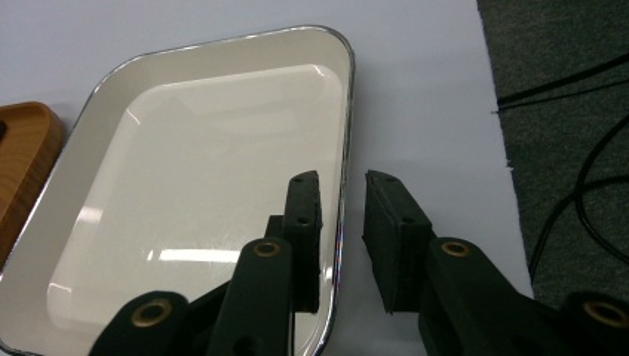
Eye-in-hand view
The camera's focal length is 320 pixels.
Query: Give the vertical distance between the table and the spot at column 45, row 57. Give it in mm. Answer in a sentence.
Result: It's 0 mm up.
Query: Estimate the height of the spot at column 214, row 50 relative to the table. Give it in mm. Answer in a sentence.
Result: It's 17 mm up.
